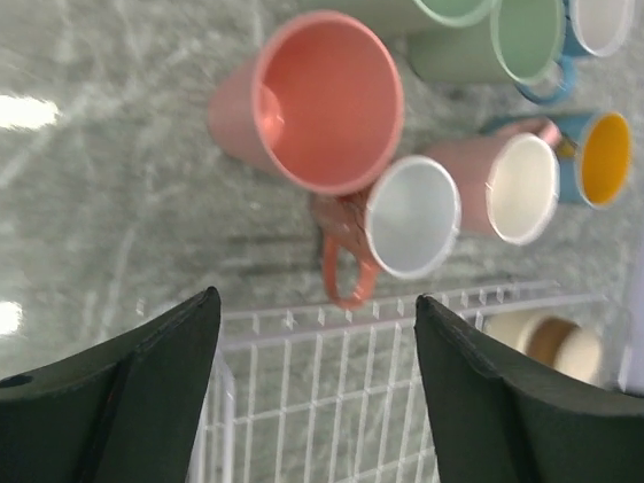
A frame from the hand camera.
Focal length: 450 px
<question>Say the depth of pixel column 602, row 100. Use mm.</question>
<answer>The depth is 555 millimetres.</answer>
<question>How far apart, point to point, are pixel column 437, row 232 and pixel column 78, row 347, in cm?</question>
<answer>My estimate is 26.4 centimetres.</answer>
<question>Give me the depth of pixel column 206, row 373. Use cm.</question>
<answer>I'd estimate 13.6 centimetres.</answer>
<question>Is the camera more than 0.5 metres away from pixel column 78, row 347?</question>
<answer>no</answer>
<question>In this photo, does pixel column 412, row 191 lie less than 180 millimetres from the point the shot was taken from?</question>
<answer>no</answer>
